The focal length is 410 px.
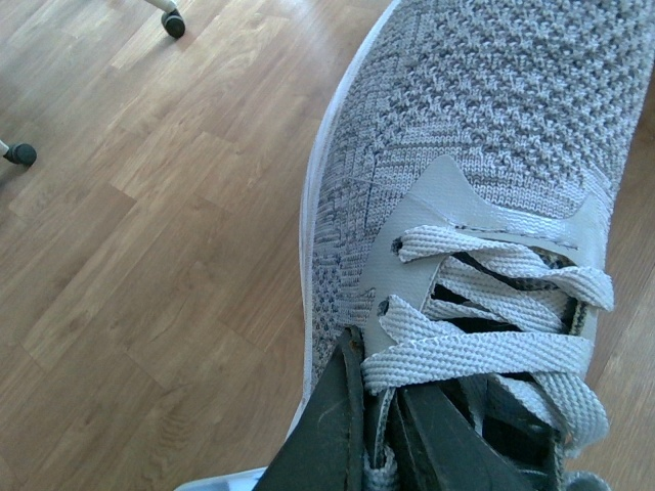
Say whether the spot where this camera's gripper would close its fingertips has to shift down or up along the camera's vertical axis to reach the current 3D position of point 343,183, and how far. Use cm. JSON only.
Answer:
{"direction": "up", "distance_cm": 4.1}

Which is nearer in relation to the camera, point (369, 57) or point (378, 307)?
point (378, 307)

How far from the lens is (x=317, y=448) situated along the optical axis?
0.06m

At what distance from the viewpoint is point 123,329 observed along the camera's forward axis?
0.69 metres

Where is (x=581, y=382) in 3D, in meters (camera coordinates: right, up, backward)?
(0.045, -0.023, -0.072)

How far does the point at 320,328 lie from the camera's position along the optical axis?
121 millimetres

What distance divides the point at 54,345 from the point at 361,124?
0.80 meters

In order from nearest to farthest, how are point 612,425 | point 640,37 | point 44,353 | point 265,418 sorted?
1. point 640,37
2. point 612,425
3. point 265,418
4. point 44,353

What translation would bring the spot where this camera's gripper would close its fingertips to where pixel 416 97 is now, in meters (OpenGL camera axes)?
(0.014, 0.061, -0.002)

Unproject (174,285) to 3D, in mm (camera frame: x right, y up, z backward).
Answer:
(-261, -59, -697)

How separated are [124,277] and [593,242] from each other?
2.563 ft

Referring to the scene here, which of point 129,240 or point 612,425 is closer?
point 612,425

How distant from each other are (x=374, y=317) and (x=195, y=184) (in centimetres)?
75.9

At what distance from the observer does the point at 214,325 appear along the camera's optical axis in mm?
641

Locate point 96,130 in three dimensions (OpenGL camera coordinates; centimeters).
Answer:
(-54.2, 28.5, -95.3)

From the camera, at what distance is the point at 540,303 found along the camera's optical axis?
80mm

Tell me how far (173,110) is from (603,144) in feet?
3.11

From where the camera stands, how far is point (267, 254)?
67.0 cm

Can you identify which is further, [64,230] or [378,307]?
[64,230]

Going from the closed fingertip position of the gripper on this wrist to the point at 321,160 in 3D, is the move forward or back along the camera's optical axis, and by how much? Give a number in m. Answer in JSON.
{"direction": "forward", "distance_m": 0.032}

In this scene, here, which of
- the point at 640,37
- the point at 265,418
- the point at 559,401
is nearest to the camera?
the point at 559,401

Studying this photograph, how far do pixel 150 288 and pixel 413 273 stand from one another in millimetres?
708

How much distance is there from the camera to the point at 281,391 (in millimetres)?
569

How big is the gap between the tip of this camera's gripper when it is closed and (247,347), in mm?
539

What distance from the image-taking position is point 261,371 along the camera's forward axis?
589 mm

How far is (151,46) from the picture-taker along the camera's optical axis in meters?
1.04

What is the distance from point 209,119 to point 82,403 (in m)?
0.58
